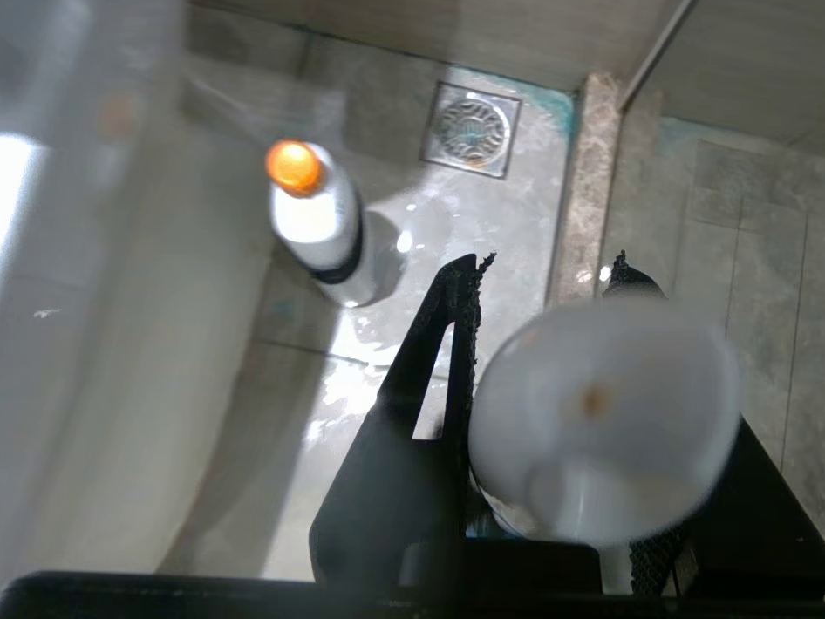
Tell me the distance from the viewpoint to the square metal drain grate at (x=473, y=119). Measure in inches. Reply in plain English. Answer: The estimated depth of the square metal drain grate at (x=473, y=119) from the camera is 26.6 in.
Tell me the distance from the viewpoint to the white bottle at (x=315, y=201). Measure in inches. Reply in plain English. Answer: The estimated depth of the white bottle at (x=315, y=201) from the camera is 15.2 in.
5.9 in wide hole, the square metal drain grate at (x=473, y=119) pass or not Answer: Yes.
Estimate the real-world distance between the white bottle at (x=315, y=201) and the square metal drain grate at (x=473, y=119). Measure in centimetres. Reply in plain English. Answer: The distance of the white bottle at (x=315, y=201) from the square metal drain grate at (x=473, y=119) is about 34.4 cm.
